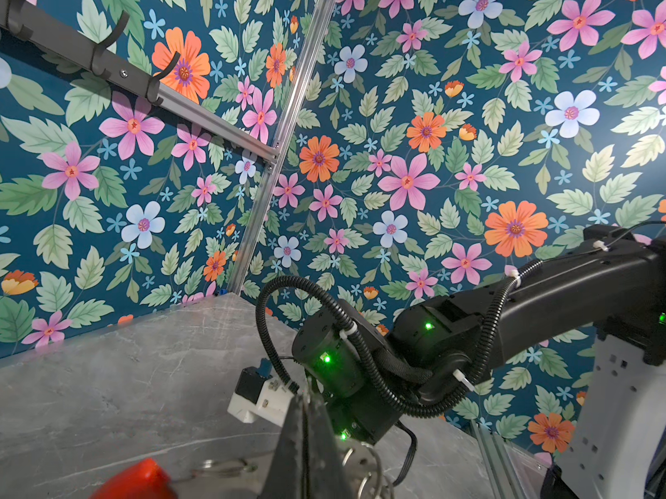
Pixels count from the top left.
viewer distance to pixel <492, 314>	24.9 cm.
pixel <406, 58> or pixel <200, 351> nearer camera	Pixel <200, 351>.
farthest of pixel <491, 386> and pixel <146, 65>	Pixel <491, 386>.
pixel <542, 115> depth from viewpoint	64.9 cm.
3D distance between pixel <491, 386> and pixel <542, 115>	58.6 cm.
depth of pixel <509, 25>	65.7 cm.
